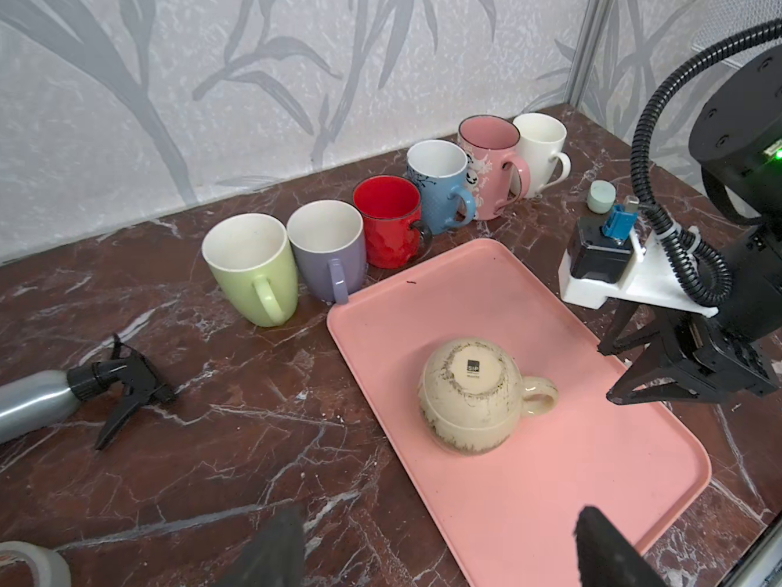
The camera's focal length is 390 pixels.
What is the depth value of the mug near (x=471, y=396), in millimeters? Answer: 330
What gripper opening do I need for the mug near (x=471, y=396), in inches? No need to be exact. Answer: 4
